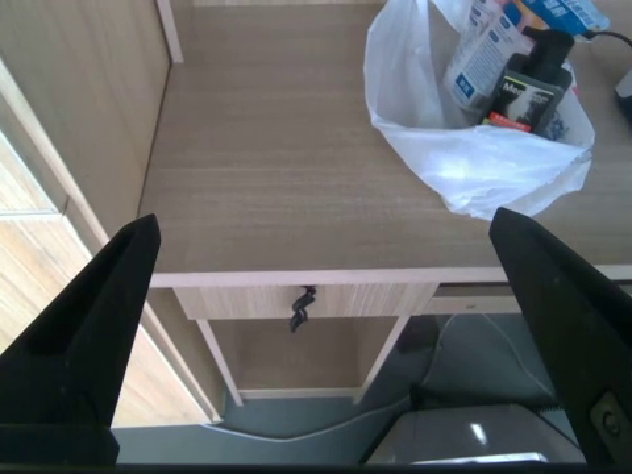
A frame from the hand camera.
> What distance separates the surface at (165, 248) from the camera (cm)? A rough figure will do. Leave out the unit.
42
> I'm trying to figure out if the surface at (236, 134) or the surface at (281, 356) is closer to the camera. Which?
surface at (236, 134)
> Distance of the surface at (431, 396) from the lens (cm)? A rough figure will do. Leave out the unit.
105
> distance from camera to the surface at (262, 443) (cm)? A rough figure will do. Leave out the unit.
97
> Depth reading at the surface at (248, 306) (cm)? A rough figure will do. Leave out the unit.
49
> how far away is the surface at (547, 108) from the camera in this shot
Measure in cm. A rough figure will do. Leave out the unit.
45
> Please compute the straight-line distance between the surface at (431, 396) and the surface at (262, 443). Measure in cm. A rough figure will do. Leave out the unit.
41
